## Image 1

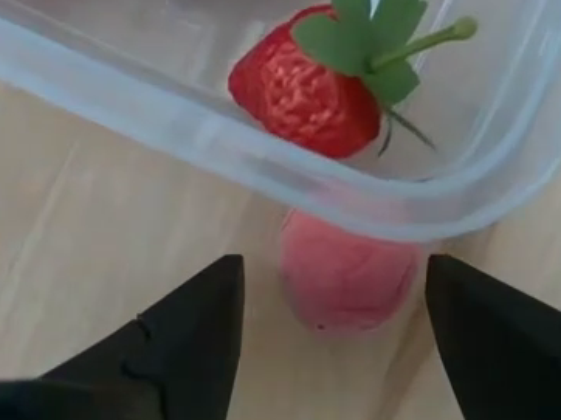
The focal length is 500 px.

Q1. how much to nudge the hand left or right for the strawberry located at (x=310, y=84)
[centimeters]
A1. Left 0.7 centimeters.

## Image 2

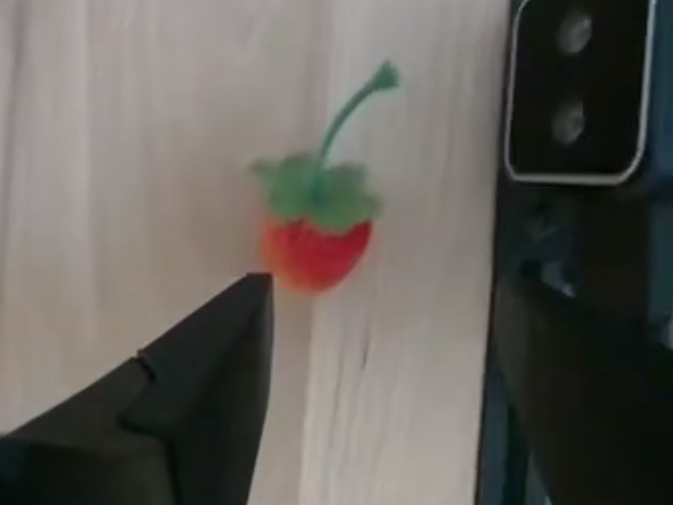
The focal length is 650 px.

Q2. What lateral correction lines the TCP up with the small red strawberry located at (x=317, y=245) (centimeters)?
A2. Left 1.3 centimeters.

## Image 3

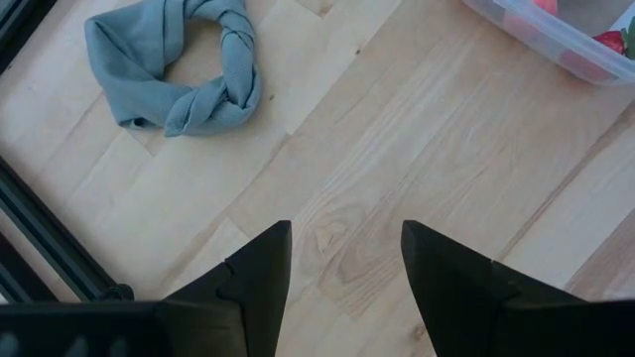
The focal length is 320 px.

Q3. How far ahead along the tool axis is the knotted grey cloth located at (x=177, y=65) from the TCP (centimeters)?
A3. 22.5 centimeters.

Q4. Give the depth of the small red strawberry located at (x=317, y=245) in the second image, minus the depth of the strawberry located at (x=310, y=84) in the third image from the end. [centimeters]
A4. 4.4 centimeters.

